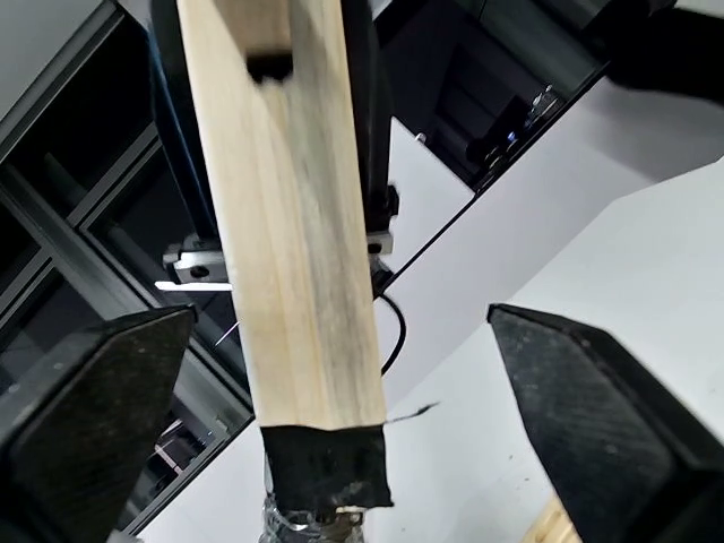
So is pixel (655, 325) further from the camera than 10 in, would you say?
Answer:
yes
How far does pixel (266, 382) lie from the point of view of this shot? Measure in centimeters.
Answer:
8.9 cm
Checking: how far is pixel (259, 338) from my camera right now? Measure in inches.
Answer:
3.4 in
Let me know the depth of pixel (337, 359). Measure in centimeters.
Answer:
8.6 cm
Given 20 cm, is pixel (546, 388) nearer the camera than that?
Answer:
yes
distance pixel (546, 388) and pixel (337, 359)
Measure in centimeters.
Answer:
4.7 cm
